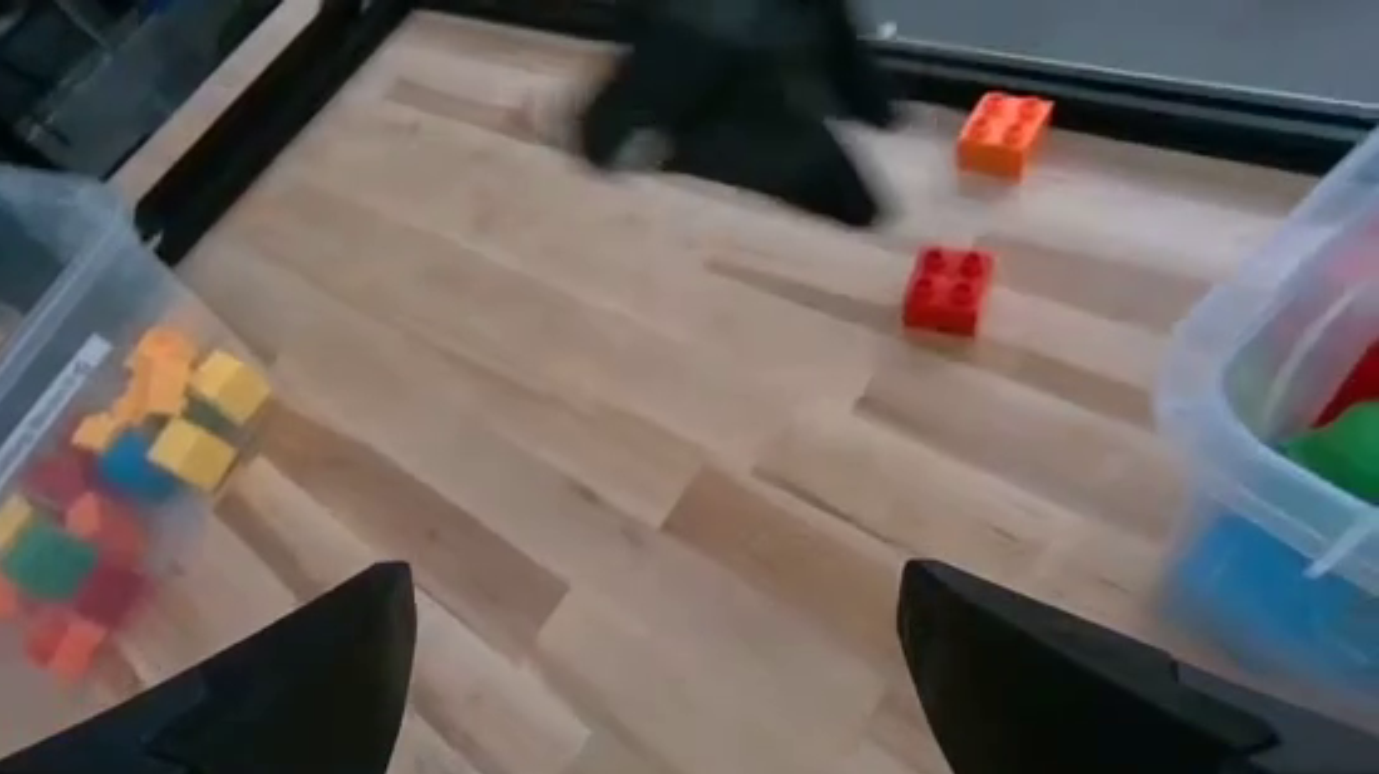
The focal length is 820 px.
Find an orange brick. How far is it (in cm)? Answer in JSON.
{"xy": [1005, 131], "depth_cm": 38.3}
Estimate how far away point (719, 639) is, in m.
0.340
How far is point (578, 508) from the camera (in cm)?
39.5
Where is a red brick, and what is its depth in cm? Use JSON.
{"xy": [948, 290], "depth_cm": 35.9}
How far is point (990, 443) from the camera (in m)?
0.338
